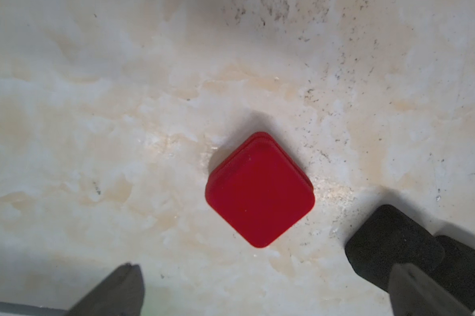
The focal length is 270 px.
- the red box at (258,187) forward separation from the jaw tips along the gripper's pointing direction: 68 mm
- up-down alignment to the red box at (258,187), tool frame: down by 21 mm
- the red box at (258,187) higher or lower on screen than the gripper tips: higher
